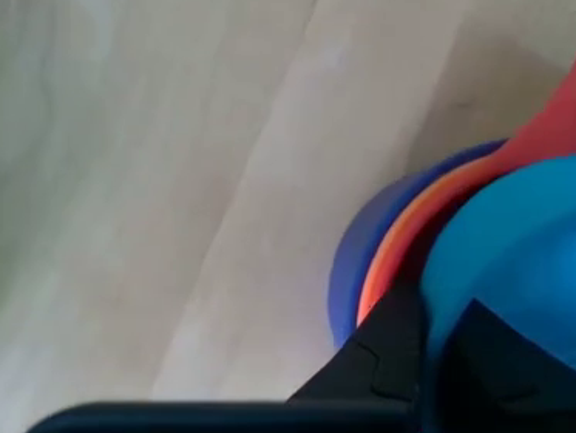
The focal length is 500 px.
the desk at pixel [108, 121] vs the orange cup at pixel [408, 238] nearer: orange cup
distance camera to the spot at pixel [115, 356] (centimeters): 15.3
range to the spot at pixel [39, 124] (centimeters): 15.0
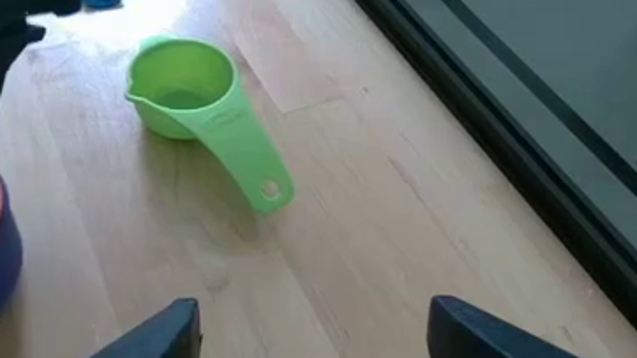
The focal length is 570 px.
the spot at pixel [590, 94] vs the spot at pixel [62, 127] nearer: spot at pixel [62, 127]
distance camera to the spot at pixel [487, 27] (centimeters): 202.9
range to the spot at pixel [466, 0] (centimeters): 210.6
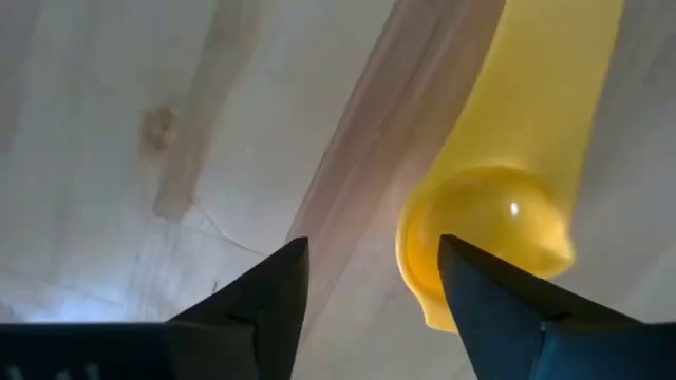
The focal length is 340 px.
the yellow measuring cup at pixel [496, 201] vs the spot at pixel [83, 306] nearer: yellow measuring cup at pixel [496, 201]
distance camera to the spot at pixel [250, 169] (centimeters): 12.6
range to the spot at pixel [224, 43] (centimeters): 11.1
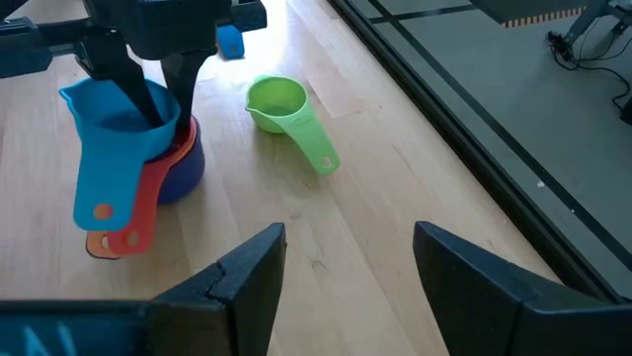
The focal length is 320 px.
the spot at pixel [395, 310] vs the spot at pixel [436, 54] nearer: spot at pixel [395, 310]
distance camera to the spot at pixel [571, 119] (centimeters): 180.5
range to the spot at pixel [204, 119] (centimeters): 35.5
